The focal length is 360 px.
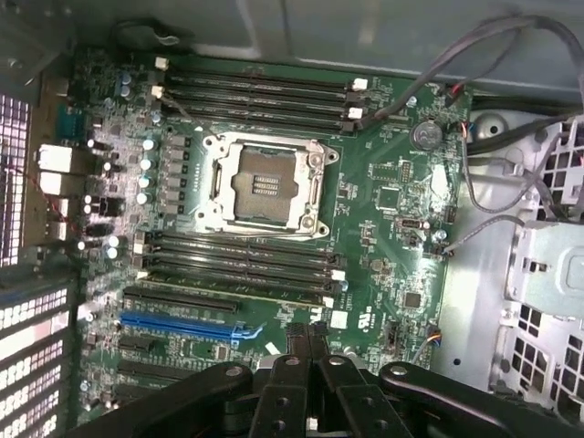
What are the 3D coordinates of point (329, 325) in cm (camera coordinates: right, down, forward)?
(3.0, 7.8, 27.6)

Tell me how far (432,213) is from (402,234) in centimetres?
2.7

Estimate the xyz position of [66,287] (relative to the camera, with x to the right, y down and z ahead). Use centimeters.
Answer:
(-17.3, 5.0, 27.4)

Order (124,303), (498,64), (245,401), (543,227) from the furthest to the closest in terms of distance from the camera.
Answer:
(124,303), (498,64), (543,227), (245,401)

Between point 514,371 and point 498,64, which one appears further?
point 514,371

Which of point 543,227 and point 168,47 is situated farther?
point 168,47

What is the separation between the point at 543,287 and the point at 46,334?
1.061 ft

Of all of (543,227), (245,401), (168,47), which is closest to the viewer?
(245,401)

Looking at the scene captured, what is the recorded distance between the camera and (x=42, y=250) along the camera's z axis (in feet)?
0.863

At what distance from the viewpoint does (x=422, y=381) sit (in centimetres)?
9.5

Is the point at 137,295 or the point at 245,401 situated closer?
the point at 245,401

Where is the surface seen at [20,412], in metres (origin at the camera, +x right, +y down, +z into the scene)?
(-0.185, 0.130, 0.243)

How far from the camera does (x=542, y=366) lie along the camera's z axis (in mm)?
245

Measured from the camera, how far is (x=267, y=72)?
10.54 inches

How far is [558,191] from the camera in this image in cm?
25.0

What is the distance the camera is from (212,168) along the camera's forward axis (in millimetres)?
273

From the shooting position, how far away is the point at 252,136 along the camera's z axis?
0.269 metres

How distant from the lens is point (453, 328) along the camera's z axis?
11.28 inches

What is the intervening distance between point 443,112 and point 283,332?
0.205m

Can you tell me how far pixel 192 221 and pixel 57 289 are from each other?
0.366ft

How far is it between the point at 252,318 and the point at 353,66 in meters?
0.203

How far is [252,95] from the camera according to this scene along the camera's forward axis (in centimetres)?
26.7

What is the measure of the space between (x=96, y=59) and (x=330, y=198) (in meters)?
0.212
